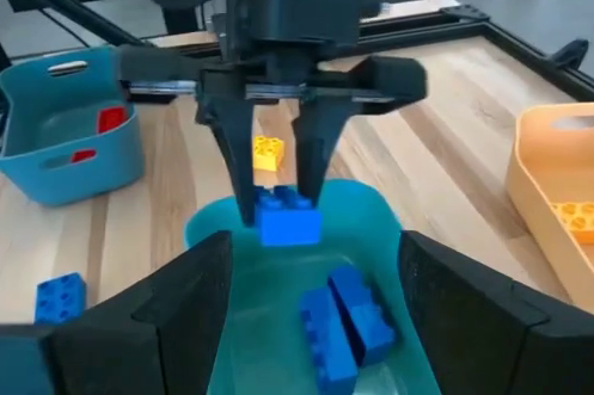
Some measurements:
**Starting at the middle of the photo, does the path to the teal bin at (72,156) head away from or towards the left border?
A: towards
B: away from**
A: towards

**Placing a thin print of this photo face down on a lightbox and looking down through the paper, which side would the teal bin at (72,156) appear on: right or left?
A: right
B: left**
A: right

